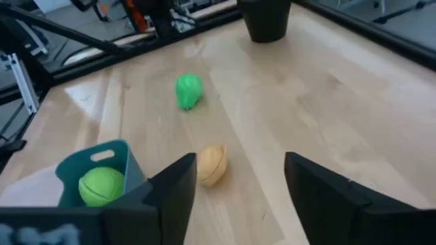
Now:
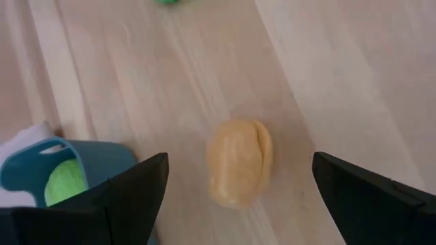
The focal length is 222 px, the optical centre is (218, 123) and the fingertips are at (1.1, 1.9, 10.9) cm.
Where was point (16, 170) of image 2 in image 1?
[67, 166]
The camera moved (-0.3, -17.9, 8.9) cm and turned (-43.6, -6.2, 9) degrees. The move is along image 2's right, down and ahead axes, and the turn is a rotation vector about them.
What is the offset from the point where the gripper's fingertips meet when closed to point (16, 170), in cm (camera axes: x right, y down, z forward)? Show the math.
Same point in image 1: (67, 166)
Lens distortion: small
Without the rotation = (67, 166) rotated by (43.6, 6.2, -9) degrees = (80, 10)
Disparity in y = 10 − 170 = -160 px
Pixels from centre = 10 − 123 = -113 px
Depth = (focal length × move down − pixels from centre × move ahead) / disparity = (222 × (-17.9) − (-113) × 8.9) / (-160) = (-3973.8 − (-1005.7)) / (-160) = -2968.1 / (-160) = 18.6 cm
Right of the camera ≈ -17.2 cm
Down from the camera ≈ 4.0 cm
Offset = (right, down, depth) − fingertips = (-17.2, 4.0, 18.6) − (1.1, 1.9, 10.9) = (-18.3, 2.1, 7.7) cm
Between the fingers? no
